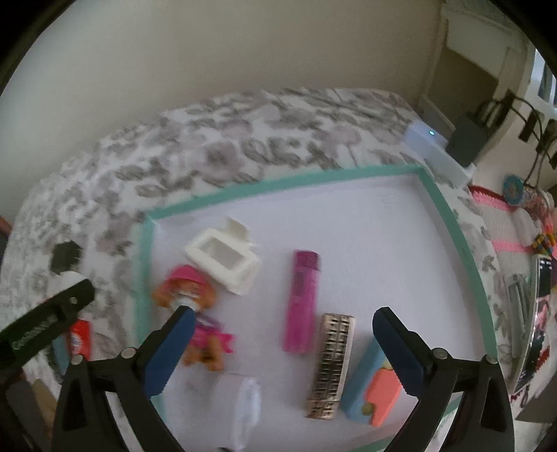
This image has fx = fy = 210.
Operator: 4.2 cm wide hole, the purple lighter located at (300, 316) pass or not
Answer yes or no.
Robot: yes
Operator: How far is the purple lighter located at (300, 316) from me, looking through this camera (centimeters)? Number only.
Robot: 14.8
